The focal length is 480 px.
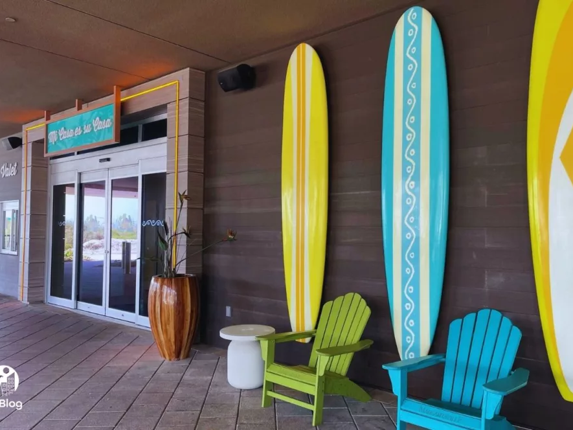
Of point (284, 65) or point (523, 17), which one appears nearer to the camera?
point (523, 17)

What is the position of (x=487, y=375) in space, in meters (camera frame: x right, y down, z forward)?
(1.16, 0.93, 2.77)

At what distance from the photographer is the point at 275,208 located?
4460 millimetres

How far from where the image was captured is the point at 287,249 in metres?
4.25

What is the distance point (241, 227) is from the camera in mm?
4733

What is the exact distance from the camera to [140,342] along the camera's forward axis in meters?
5.00

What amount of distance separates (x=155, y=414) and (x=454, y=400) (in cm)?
190

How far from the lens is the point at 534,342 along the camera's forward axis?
2.97 m

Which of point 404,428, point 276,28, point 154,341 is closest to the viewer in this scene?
point 404,428

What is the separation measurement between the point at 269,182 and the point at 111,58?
204 cm

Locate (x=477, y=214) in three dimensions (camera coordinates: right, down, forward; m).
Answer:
(1.28, -0.01, 3.23)

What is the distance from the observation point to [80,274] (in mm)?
6778

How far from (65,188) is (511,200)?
6.36m

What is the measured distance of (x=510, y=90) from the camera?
10.2 feet

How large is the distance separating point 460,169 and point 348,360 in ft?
5.05

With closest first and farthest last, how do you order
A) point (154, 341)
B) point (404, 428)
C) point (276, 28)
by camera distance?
point (404, 428), point (276, 28), point (154, 341)

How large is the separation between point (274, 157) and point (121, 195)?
260 centimetres

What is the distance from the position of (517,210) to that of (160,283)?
3039 millimetres

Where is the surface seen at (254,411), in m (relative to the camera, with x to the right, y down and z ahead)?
(-0.22, 1.33, 3.21)

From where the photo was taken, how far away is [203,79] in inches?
199

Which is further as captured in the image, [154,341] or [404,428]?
[154,341]

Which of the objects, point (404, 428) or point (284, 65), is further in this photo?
point (284, 65)

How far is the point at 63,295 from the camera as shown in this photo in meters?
7.11
